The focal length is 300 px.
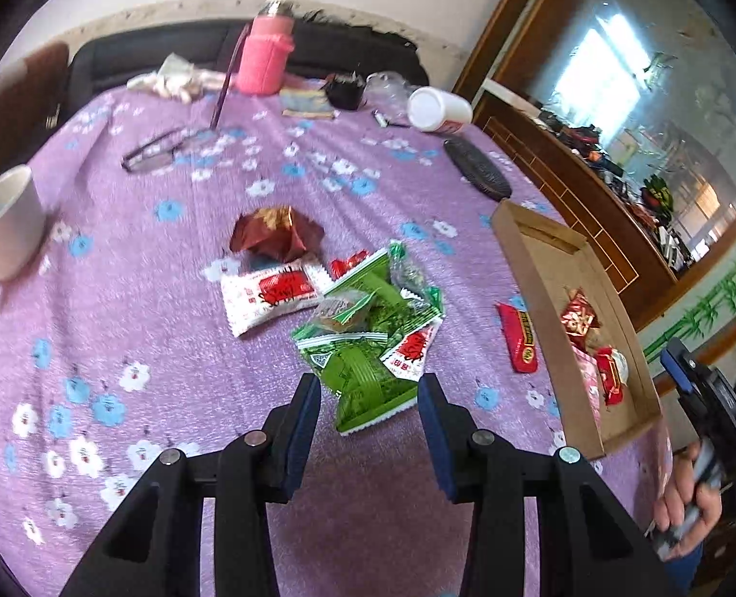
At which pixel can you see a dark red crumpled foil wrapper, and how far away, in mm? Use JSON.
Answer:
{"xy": [275, 235], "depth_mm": 187}

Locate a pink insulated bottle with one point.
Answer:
[265, 52]

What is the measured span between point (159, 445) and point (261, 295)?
105 millimetres

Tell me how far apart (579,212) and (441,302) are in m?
0.975

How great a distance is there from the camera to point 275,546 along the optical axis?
10.3 cm

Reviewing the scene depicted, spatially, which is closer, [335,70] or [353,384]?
[353,384]

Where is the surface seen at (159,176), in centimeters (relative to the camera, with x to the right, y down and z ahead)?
(-20.0, -11.8, 21.3)

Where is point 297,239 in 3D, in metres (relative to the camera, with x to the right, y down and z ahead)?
(-0.047, -0.039, 0.190)

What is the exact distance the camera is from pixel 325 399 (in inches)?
6.36

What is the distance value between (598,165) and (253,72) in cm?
112.9

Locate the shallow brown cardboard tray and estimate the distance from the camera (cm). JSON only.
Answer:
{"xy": [530, 278], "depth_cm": 26.6}

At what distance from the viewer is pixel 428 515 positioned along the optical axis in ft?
0.445

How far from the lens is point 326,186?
26.3 cm

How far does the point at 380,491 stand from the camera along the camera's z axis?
13.9cm

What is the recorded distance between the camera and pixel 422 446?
0.161 m

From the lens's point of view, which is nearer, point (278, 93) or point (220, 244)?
point (220, 244)

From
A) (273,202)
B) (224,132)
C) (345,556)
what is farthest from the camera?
(224,132)

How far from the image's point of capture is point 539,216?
343 millimetres

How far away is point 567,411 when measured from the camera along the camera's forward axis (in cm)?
20.0

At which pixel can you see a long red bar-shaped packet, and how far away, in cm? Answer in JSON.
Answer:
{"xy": [520, 338], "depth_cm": 22.3}

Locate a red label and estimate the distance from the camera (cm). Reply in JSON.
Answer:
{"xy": [270, 295], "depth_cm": 16.8}

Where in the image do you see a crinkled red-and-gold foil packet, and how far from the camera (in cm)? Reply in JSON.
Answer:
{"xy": [578, 317], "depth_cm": 25.8}

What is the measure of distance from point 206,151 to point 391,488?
0.345 meters
